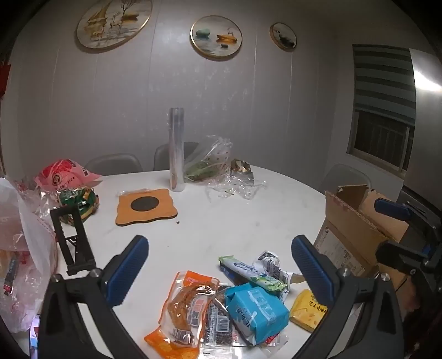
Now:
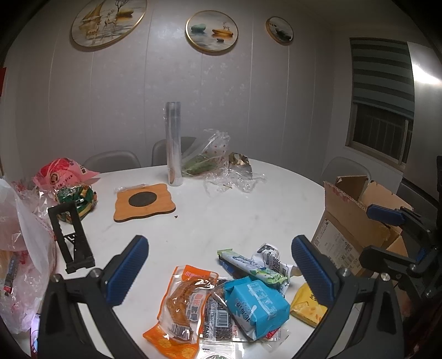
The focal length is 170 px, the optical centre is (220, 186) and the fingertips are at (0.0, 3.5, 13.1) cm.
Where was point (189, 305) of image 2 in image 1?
[190, 310]
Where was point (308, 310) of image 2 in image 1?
[307, 317]
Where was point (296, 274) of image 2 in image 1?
[295, 281]
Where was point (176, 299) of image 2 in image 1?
[177, 304]
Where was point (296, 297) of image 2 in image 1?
[295, 304]
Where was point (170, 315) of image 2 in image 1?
[171, 319]
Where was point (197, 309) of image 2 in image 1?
[198, 315]
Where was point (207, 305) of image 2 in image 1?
[207, 311]
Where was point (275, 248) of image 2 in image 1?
[275, 256]
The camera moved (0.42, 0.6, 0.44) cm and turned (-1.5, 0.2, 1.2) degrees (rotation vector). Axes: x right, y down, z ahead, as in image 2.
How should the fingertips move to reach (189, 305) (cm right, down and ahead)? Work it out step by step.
In image 1: (190, 310)
Lens distortion: too large to triangulate
Depth by eye: about 21.2 cm
Right of the camera: about -4.8 cm
Down from the camera: about 18.5 cm
From the fingertips = (right, down, depth) - fingertips = (-4.8, 18.5, 21.2) - (0.0, 3.5, 13.1) = (-4.8, 15.0, 8.1) cm
Would closing now pinch that exact spot? no
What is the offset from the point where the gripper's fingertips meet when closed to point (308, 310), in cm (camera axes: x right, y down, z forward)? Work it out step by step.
In image 1: (307, 317)
Lens distortion: too large to triangulate
Depth by eye: about 18.9 cm
Right of the camera: about 14.1 cm
Down from the camera: about 19.9 cm
From the fingertips = (right, down, depth) - fingertips = (14.1, 19.9, 18.9) - (0.0, 3.5, 13.1) = (14.1, 16.4, 5.8) cm
Would closing now pinch that exact spot? no
